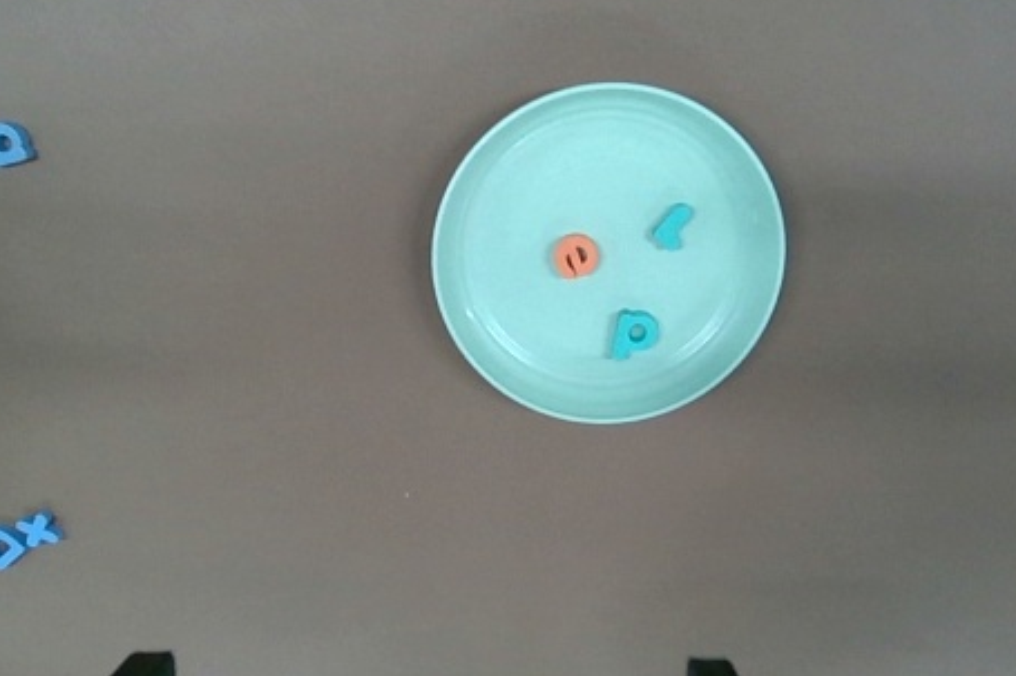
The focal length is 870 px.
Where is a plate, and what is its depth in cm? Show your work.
Pixel: (633, 168)
Edges: (484, 377), (730, 130)
Size in the image = sqrt((730 - 484)^2 + (377 - 130)^2) = 349 px
Physical size: about 19.6 cm
Depth = focal length * physical size / size in the image = 870 * 19.6 / 349 = 48.9 cm
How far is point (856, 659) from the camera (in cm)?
61.0
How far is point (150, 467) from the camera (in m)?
0.589
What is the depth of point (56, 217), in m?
0.527
